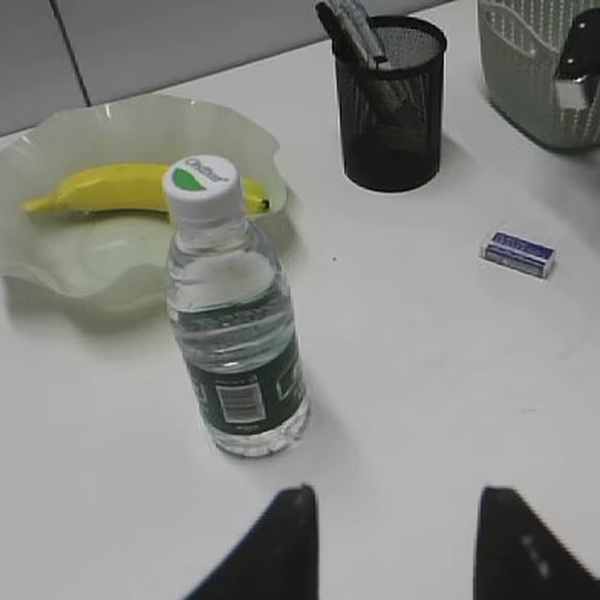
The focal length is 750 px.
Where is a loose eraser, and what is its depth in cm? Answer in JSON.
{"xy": [519, 251], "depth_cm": 50.9}
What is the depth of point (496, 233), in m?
0.524
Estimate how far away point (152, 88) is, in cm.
69.2
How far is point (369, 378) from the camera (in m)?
0.453
